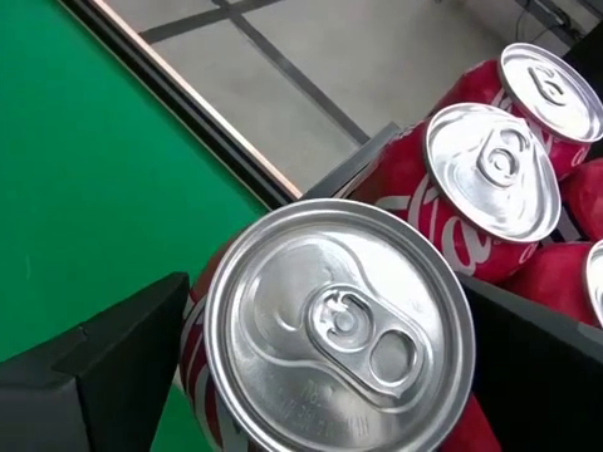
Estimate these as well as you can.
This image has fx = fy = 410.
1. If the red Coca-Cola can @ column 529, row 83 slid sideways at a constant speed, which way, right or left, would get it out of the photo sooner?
right
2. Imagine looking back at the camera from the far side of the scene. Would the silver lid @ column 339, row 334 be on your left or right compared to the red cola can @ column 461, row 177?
right
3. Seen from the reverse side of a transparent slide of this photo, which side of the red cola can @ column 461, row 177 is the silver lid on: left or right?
right
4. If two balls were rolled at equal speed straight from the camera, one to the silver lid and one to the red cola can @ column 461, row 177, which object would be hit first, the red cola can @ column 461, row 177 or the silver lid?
the silver lid
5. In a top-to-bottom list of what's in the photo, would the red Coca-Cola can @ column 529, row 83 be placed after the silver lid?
no
